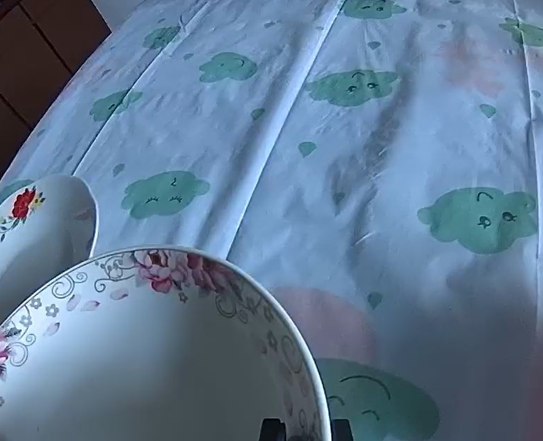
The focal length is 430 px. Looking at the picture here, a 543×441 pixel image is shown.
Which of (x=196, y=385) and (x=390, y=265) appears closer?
(x=196, y=385)

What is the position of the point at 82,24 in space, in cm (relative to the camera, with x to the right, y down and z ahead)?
(-103.7, -115.3, 207.4)

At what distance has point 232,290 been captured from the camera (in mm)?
145

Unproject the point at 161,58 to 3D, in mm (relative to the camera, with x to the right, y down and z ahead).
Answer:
(-114, -175, 422)

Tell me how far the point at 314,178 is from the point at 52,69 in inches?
86.16

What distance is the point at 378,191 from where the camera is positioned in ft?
0.782

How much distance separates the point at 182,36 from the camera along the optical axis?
1.449 feet

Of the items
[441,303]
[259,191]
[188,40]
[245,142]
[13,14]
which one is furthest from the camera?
[13,14]

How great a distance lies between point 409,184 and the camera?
0.774 ft

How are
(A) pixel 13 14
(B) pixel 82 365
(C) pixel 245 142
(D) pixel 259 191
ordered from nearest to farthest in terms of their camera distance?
(B) pixel 82 365
(D) pixel 259 191
(C) pixel 245 142
(A) pixel 13 14

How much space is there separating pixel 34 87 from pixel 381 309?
7.205 ft

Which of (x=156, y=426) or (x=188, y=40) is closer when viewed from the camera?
(x=156, y=426)

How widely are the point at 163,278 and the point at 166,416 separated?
54mm

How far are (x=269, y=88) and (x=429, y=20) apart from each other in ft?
0.523

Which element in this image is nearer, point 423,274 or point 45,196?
point 423,274

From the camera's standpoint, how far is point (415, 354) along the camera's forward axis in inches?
7.06

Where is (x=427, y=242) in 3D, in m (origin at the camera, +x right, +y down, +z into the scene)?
(0.079, 0.009, 0.211)

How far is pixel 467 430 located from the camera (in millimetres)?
152

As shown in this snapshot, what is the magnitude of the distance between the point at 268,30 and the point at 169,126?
0.475 feet

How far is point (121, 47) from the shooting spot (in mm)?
485

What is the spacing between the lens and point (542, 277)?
0.596 ft

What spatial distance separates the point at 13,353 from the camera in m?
0.165
